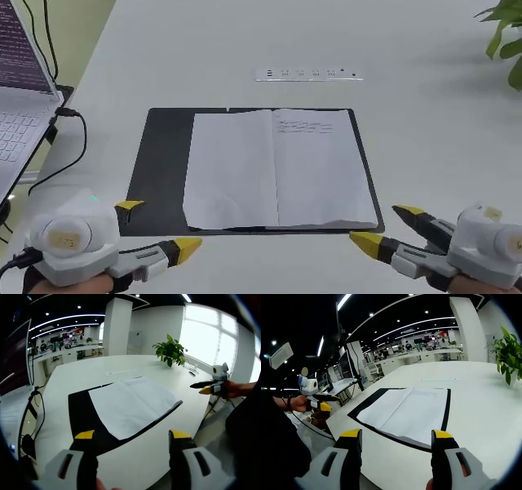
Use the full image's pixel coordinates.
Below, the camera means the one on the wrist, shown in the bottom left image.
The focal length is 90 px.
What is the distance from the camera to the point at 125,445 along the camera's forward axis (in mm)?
213

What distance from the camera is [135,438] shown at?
0.236m

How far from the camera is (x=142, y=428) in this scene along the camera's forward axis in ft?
0.850

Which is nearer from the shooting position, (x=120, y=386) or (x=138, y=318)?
(x=120, y=386)

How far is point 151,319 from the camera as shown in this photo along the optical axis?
2.280 m

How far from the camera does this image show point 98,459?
16.5 cm

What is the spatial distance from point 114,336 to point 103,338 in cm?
47.7

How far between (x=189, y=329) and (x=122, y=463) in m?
2.879

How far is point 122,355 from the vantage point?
45.69 inches

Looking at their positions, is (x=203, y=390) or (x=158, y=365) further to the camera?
(x=158, y=365)

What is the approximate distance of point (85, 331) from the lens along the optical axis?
202.40 inches

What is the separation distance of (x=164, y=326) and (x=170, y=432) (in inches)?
121.57

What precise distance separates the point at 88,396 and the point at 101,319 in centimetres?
722.5

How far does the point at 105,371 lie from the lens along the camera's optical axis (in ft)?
2.038

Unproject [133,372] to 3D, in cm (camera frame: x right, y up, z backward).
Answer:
(2.0, 14.8, -65.3)

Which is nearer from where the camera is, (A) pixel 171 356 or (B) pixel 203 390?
(B) pixel 203 390

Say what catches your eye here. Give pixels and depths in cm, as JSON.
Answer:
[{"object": "folder", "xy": [81, 414], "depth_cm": 28.2}]

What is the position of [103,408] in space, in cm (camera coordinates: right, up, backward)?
(-10.2, -6.2, -32.1)
